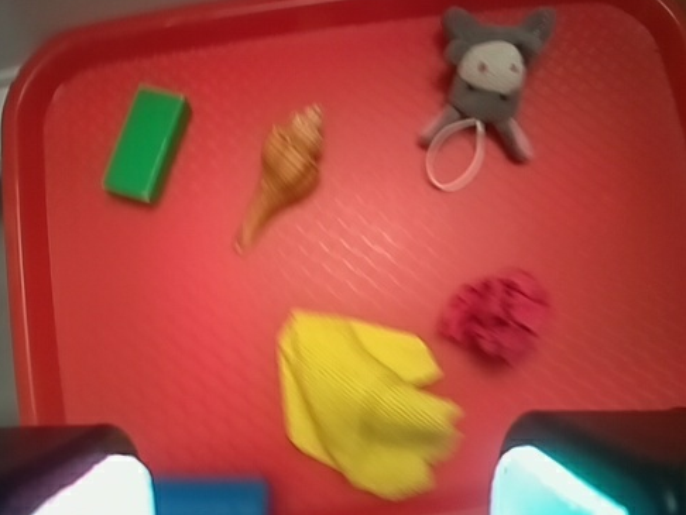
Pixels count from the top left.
Query: In this picture, how far from the camera is the spot at pixel (16, 339) (millimetres)?
Result: 238 mm
Query: What is the depth value of the spot at pixel (338, 170) (millimetres)?
Result: 273 mm
Query: distance camera the spot at pixel (290, 91)
Answer in millimetres.
Result: 279 mm
Query: The spot at pixel (174, 385) from the spot at pixel (160, 359), distance (millimetres)?
Result: 17 mm
Query: The spot at pixel (569, 390) — depth (millimetres)?
Result: 258 mm
Query: What's the distance to the spot at pixel (55, 7) from the camera position (millimetres)?
Result: 256 mm
Query: So how far away from us is the spot at pixel (174, 385) in this picture (millimetres)?
Result: 249 mm
